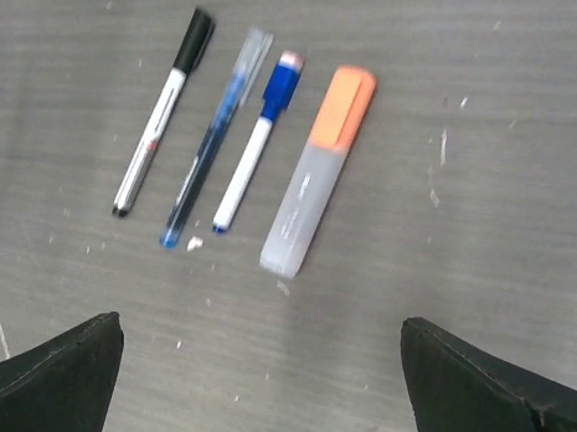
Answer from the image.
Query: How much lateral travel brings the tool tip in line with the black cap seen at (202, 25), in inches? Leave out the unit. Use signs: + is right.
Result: -1.5
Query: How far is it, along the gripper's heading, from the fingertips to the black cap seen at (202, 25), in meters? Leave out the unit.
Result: 0.227
